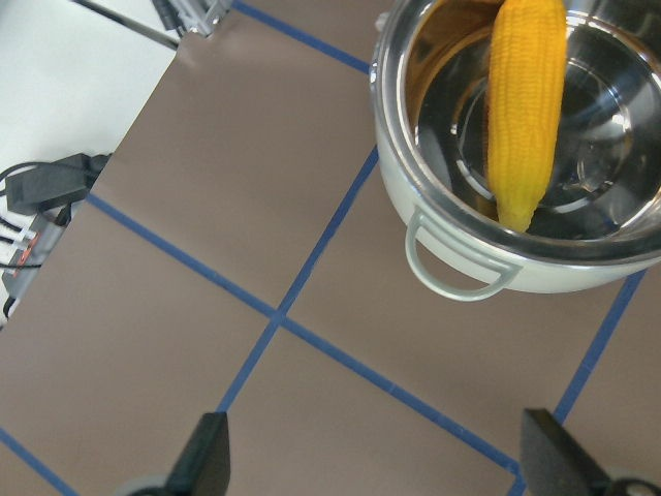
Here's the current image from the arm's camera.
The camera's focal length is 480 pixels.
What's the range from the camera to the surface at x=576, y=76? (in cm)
37.2
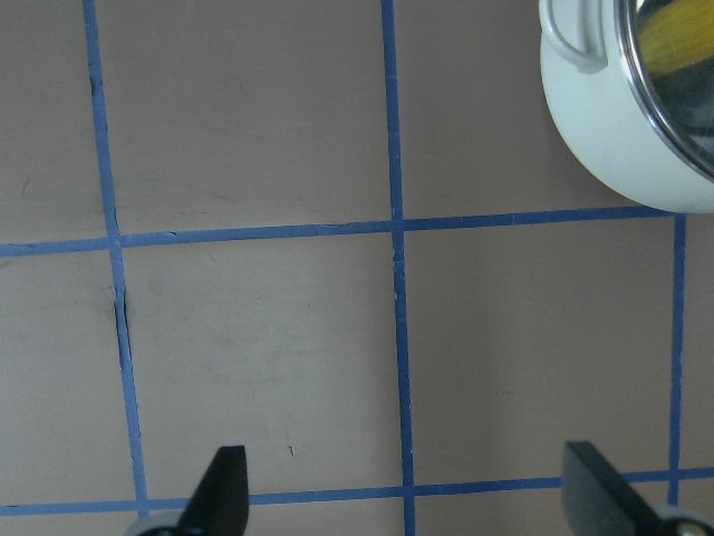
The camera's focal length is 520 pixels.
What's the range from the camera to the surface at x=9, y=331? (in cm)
44.3
